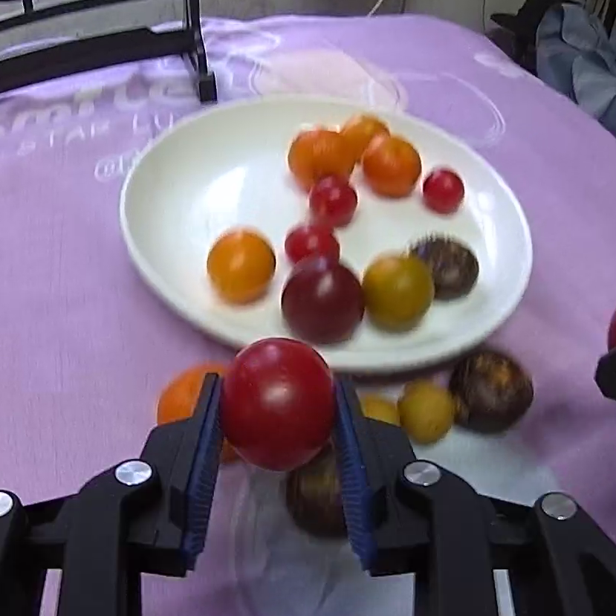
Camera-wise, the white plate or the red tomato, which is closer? red tomato
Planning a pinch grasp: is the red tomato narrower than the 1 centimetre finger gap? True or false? false
